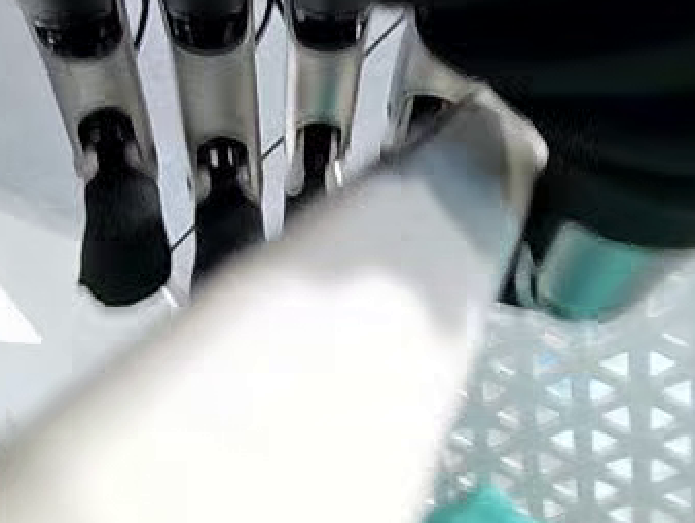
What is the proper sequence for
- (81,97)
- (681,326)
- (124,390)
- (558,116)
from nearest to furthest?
(124,390), (558,116), (81,97), (681,326)

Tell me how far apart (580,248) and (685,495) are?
0.413 feet

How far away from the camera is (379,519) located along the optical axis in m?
0.057

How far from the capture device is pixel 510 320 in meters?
0.175

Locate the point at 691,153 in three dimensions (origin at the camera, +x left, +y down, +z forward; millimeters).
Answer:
(-32, -10, 64)

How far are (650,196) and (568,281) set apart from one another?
29 mm

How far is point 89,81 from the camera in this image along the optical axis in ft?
0.389

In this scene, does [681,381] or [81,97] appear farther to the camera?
[681,381]

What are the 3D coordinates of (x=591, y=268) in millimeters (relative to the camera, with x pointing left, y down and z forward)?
(-35, 1, 97)

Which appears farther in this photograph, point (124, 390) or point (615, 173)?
point (615, 173)

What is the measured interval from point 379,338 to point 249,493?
0.021m

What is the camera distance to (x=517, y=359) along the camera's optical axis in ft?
0.582

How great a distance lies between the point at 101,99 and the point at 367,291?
0.083 metres

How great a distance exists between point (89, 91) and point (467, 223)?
8.0 centimetres

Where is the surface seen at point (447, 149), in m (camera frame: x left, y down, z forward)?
(-0.013, -0.015, 0.088)

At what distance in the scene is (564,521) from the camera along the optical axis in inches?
7.44

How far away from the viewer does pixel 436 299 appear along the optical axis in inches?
2.90

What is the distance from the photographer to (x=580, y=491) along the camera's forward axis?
0.616 ft

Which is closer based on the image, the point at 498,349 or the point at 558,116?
the point at 558,116

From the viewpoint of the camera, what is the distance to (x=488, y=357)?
0.587 ft

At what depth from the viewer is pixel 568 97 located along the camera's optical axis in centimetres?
6.5

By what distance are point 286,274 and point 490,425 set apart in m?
0.139

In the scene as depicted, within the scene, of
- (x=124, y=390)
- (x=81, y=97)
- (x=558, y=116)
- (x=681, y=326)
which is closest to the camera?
(x=124, y=390)
